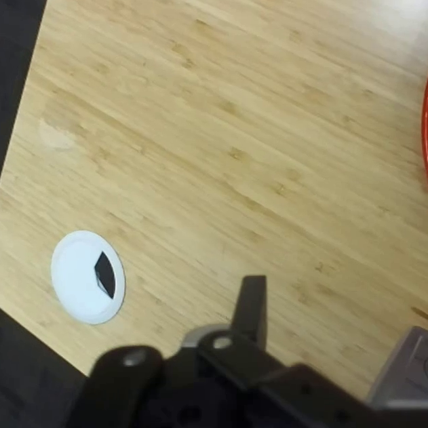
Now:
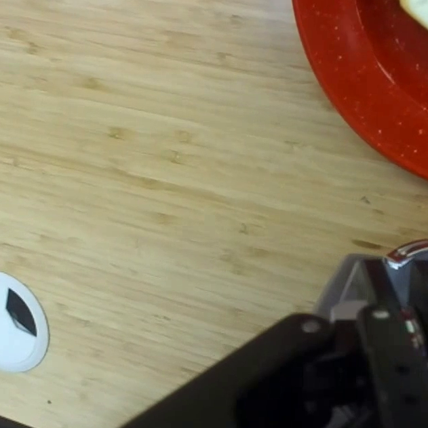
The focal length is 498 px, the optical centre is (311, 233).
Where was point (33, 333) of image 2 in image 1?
[110, 295]
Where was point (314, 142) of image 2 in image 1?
[404, 215]
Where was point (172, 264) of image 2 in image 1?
[248, 276]
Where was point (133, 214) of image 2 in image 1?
[229, 224]
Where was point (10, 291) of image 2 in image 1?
[103, 254]
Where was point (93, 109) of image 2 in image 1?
[222, 128]
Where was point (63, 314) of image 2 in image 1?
[141, 287]
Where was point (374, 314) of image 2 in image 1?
on the gripper
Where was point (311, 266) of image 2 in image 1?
[368, 317]
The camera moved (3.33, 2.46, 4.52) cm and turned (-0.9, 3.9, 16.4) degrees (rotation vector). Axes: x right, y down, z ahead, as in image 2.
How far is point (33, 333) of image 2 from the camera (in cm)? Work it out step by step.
Same point in image 1: (110, 295)
Lens distortion: small
Without the rotation = (110, 295) rotated by (0.9, -3.9, -16.4) degrees = (96, 349)
Shift in x = 96 - 33 = 63 px
Pixels from centre = 96 - 311 = -215 px
Depth = (focal length * move right - pixels from centre * move ahead) / shift = (498 * 3.33 - (-215) * 4.52) / 63 = (1658.34 - (-971.8)) / 63 = 2630.14 / 63 = 41.7 cm
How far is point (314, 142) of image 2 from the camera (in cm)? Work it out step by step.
Same point in image 1: (404, 215)
Lens distortion: small
Without the rotation = (404, 215) rotated by (0.9, -3.9, -16.4) degrees = (360, 187)
Shift in x = 360 - 314 = 46 px
Pixels from centre = 360 - 311 = 49 px
Depth = (focal length * move right - pixels from centre * move ahead) / shift = (498 * 3.33 - 49 * 4.52) / 46 = (1658.34 - 221.48) / 46 = 1436.86 / 46 = 31.2 cm
